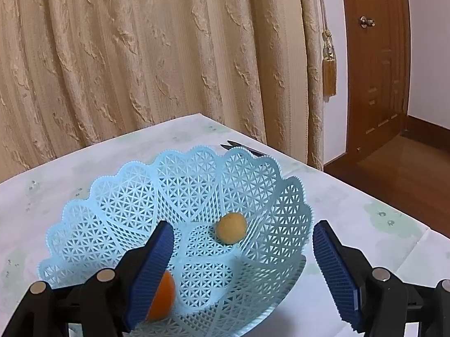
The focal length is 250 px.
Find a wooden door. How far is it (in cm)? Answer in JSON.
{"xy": [375, 28], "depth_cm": 129.0}
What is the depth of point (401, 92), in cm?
175.4
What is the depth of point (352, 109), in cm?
140.3
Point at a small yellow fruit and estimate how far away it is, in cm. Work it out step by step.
Location: (230, 227)
Edges: (214, 234), (247, 223)
Size in pixels = sqrt((247 - 214)^2 + (234 - 223)^2) = 35 px
Real size: about 3.0 cm
Depth = focal length * real size / size in pixels = 250 * 3.0 / 35 = 21.4 cm
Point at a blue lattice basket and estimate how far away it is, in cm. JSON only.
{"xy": [112, 220], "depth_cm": 22.5}
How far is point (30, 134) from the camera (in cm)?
47.8
